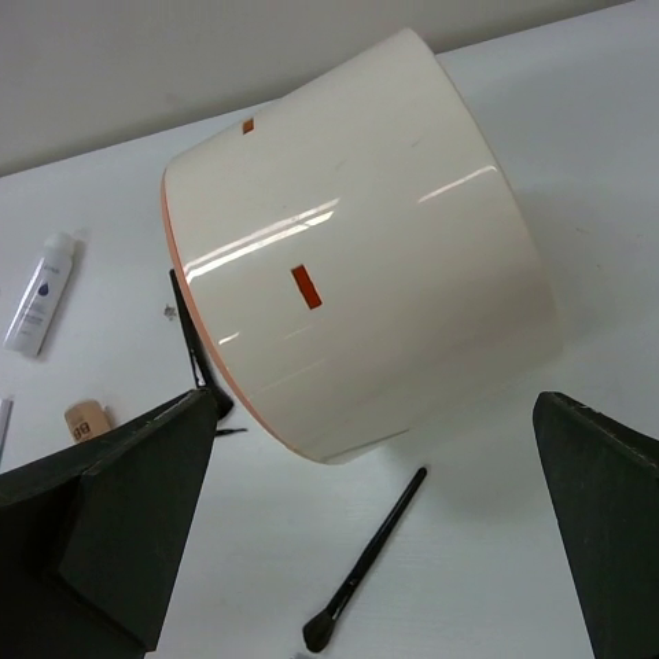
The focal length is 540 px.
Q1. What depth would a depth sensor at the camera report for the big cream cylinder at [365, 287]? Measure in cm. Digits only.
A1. 25.9

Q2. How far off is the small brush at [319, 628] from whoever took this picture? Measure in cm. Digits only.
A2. 43.5

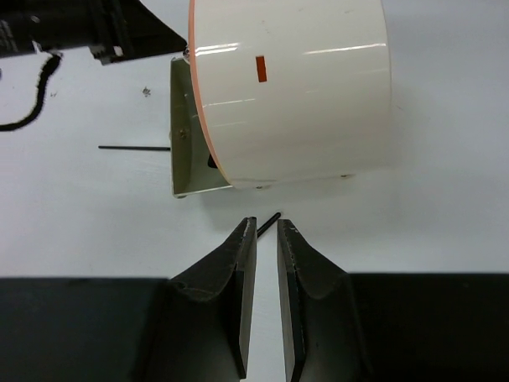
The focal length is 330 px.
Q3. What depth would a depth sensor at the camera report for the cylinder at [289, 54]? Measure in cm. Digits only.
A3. 27.6

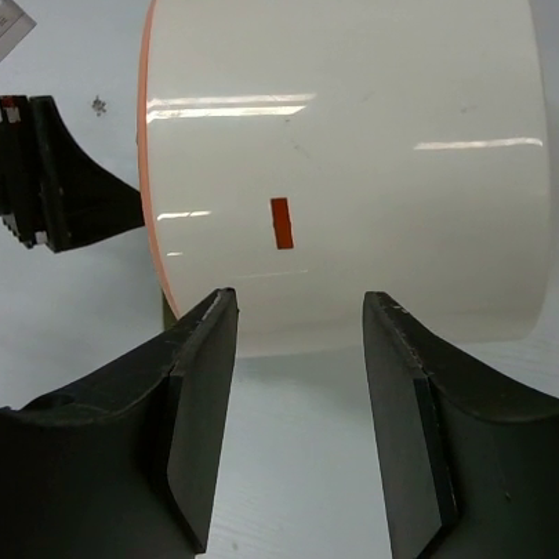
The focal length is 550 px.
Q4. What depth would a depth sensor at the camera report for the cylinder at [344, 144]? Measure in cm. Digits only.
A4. 22.0

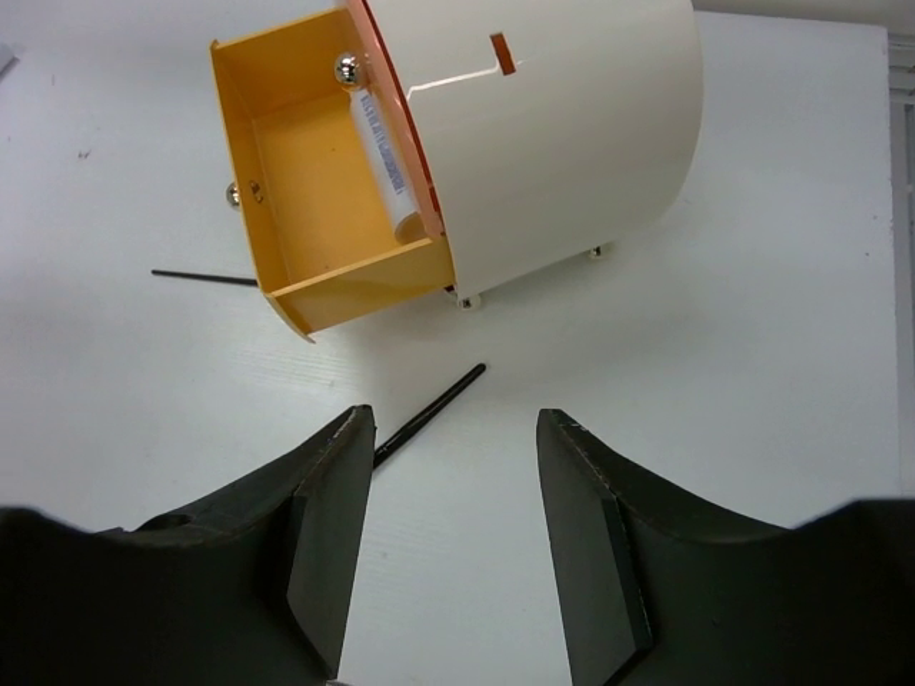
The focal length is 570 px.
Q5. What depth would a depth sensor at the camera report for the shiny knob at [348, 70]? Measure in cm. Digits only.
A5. 32.9

